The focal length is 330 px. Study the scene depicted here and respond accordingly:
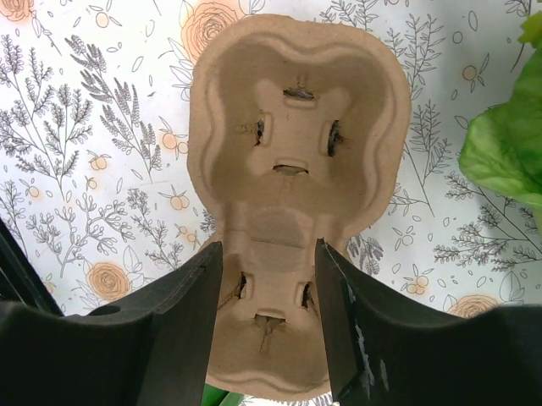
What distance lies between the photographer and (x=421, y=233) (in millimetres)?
240

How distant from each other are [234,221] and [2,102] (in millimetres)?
213

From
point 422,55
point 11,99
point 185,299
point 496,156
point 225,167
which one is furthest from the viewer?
point 11,99

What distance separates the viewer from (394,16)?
198 millimetres

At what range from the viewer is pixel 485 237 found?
234 mm

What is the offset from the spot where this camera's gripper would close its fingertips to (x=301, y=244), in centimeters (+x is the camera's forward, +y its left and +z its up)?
(2.7, -1.7, -0.1)

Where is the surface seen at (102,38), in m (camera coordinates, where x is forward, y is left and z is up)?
(0.224, 0.115, 0.115)

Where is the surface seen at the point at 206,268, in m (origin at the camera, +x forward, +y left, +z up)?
(0.112, 0.022, -0.021)

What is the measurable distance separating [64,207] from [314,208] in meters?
0.214

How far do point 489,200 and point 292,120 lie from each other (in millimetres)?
147

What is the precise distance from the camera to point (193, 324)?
0.097m

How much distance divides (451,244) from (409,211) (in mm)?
41

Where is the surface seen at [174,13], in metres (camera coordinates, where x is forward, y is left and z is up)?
(0.214, 0.063, 0.126)

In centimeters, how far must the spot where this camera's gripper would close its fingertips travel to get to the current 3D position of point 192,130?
7.0

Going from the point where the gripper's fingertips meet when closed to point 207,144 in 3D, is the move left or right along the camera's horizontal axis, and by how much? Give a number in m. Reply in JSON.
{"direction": "left", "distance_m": 0.031}

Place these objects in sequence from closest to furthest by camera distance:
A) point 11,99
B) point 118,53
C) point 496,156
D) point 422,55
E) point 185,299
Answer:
point 185,299 < point 496,156 < point 422,55 < point 118,53 < point 11,99

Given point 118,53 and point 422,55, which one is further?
point 118,53

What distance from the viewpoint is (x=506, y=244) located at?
23.3 cm

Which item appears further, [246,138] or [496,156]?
[246,138]

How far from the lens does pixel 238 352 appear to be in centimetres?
21.8

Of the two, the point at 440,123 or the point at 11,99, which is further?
the point at 11,99

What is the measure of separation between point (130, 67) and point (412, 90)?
0.620ft

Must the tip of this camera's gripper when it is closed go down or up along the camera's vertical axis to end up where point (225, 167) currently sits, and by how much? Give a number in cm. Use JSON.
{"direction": "up", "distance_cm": 4.1}

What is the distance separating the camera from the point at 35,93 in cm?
24.3

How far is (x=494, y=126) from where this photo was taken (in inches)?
5.42

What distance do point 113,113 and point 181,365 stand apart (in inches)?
8.34

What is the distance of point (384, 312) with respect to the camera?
7.3cm
